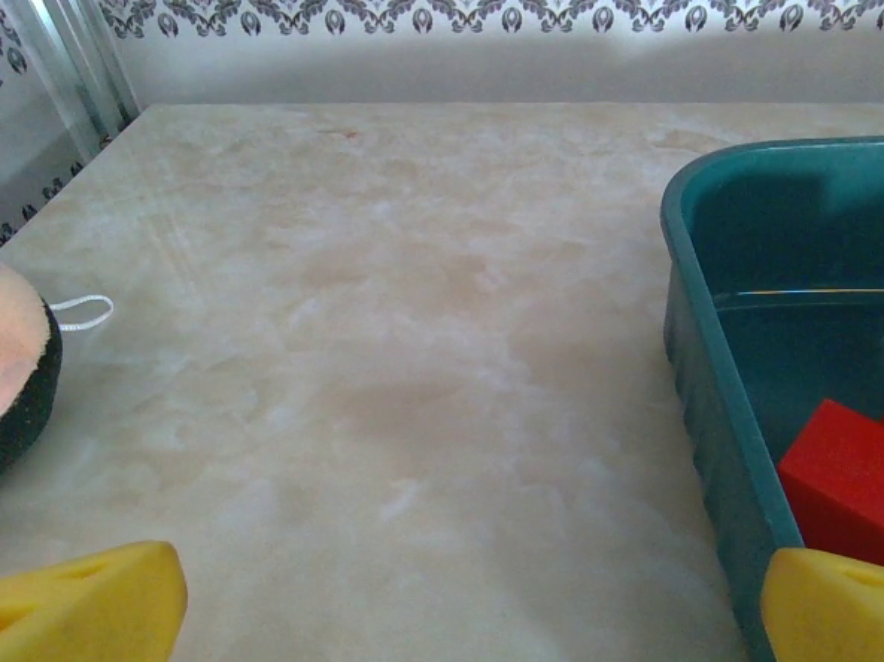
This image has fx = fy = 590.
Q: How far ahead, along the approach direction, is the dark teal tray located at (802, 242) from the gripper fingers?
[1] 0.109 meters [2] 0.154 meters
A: 2
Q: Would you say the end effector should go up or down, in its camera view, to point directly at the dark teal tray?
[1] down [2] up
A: 2
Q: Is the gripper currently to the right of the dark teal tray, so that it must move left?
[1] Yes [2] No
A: 2
